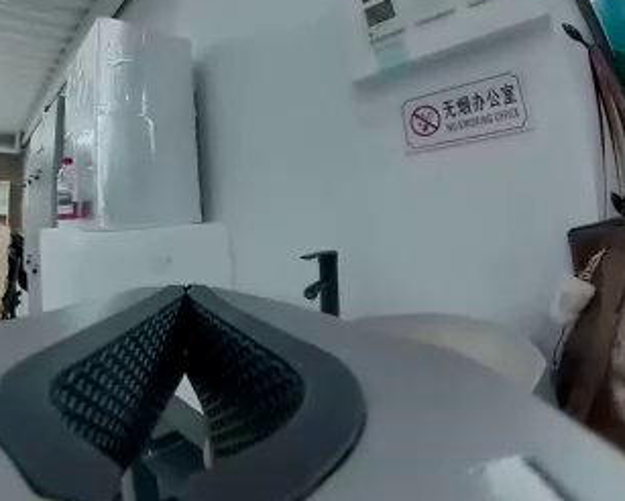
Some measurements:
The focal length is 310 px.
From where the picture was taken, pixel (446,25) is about 522 millimetres away.
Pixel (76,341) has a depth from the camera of 67 millimetres.
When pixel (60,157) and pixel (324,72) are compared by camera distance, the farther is pixel (60,157).
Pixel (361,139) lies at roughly 719 millimetres from the camera.
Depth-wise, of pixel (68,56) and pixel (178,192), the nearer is pixel (178,192).
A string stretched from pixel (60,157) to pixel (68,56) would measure 1946 millimetres.
